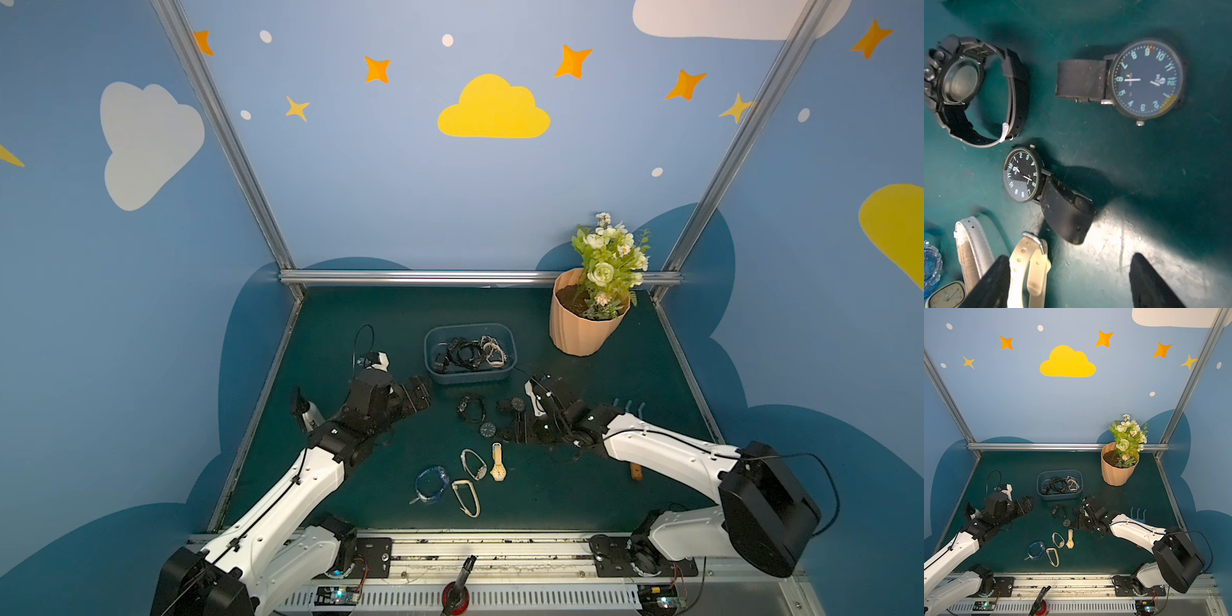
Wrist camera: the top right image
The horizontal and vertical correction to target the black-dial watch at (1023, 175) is 32mm left and 8mm up.
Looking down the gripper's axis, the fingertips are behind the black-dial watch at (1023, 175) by 67mm.
